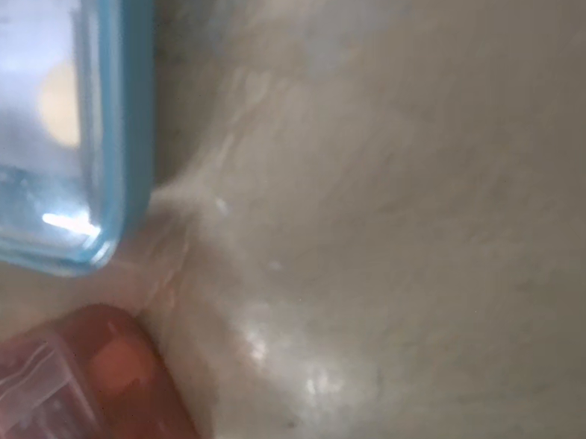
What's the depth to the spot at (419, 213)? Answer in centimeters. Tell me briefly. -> About 7.5 centimeters from the camera.
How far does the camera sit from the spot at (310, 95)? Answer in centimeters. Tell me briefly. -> I'd estimate 7.5 centimeters.
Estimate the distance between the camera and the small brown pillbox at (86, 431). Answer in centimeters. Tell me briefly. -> About 7.4 centimeters.
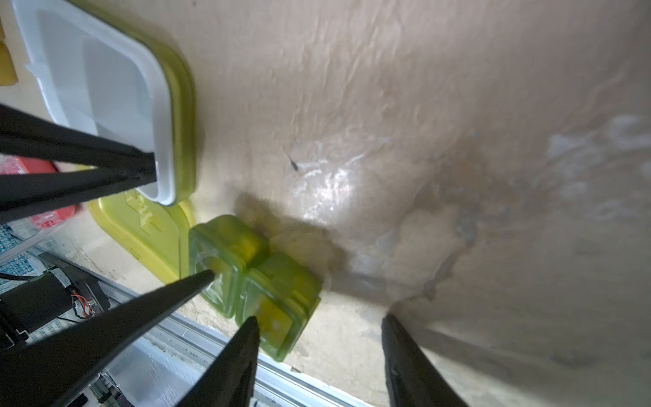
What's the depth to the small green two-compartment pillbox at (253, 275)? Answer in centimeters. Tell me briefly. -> About 9.3 centimeters from the camera.
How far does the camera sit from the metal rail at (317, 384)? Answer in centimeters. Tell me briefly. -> I'd estimate 14.9 centimeters.
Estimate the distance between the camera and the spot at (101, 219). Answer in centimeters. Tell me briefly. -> About 17.6 centimeters.
